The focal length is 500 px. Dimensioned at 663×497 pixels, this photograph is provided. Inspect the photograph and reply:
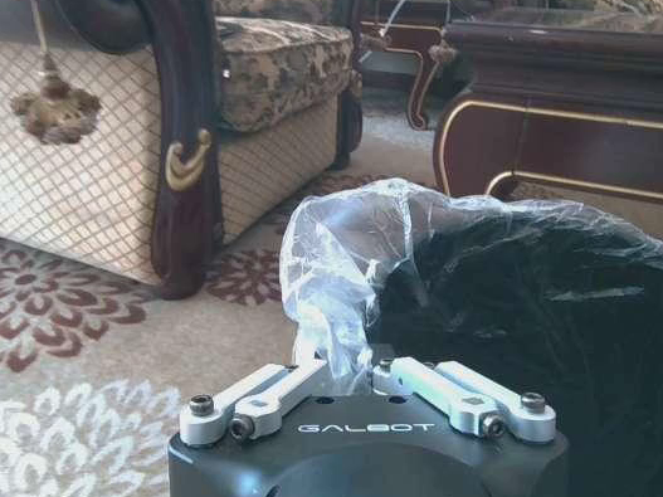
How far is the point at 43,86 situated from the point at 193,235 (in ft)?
1.185

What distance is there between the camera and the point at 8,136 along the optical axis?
2.859 ft

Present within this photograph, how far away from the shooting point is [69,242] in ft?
2.864

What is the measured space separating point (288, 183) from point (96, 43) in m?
0.650

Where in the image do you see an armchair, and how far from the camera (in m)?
[172,94], 0.767 m

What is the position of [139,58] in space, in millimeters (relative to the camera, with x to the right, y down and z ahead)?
(-284, -280, 718)

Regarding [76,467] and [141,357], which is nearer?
[76,467]

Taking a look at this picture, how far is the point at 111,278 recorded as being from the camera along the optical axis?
975mm

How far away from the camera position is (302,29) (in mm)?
1097

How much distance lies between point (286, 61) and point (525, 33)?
494 mm

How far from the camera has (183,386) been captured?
73.8cm

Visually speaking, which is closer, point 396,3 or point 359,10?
point 359,10

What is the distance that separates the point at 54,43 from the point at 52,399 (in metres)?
0.485

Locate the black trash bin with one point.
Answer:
(550, 334)

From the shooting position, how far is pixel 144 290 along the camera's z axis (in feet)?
3.118

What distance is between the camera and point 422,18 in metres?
1.819

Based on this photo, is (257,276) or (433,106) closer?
(257,276)

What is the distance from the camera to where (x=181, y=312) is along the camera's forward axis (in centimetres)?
89.4

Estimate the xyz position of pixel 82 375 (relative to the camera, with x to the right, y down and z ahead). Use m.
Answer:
(-0.378, 0.193, 0.746)
